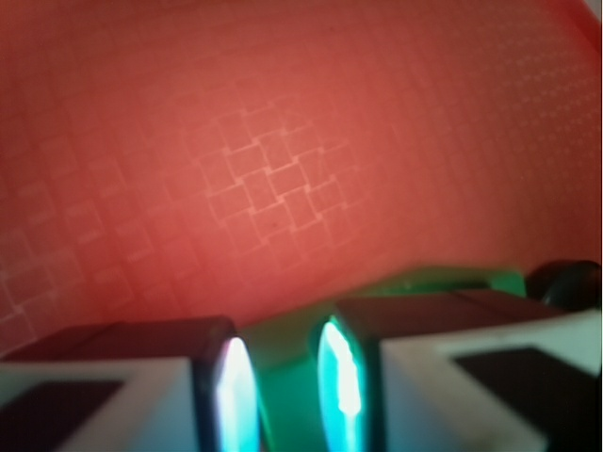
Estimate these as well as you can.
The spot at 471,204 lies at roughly 10.3 centimeters from the camera.
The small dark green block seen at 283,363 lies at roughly 7.7 centimeters from the camera.
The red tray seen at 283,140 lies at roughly 8.4 centimeters from the camera.
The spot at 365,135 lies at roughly 9.3 centimeters from the camera.
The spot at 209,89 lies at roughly 7.9 centimeters from the camera.
